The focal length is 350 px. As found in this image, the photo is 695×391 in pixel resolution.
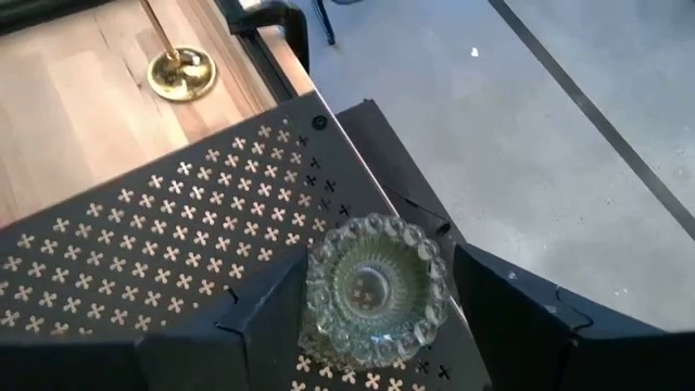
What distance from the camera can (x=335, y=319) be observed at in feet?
0.350

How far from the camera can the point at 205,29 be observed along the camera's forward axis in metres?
0.384

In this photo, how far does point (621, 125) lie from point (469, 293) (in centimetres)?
177.2

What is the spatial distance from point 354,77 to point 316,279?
1395mm

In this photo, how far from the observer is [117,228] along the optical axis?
0.573 feet

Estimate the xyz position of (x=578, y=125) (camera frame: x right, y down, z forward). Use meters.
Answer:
(0.923, -0.293, 1.432)

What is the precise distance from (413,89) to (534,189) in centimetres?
60.7

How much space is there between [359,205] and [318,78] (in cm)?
130.0

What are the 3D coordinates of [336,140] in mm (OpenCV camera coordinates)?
(-10, -32, 203)

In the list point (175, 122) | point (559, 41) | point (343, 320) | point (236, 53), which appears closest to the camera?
point (343, 320)

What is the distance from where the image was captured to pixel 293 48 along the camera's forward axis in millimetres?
395

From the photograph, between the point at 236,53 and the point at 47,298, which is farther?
the point at 236,53

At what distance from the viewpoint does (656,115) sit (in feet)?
4.882

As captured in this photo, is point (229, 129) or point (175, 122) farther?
point (175, 122)

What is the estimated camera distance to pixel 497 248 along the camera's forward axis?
4.009 ft

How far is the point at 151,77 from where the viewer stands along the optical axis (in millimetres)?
355

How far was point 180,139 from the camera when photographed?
1.112 feet

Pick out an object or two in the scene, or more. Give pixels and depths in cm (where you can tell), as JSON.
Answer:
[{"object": "glass holder", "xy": [374, 288]}, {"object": "rack", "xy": [163, 227], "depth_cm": 17.7}]
